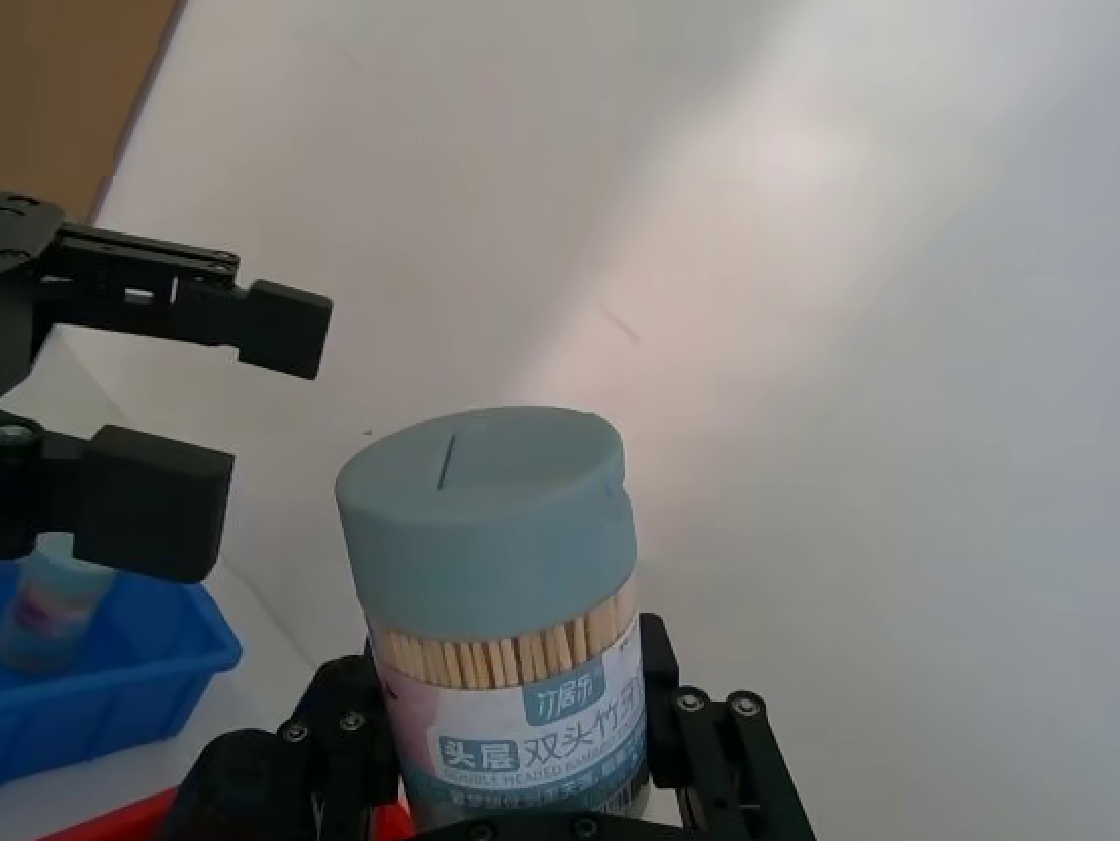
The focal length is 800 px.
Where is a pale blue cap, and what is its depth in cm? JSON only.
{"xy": [486, 518], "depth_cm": 10.5}
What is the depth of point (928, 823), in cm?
38.0
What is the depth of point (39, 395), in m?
0.736
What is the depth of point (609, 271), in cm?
50.5
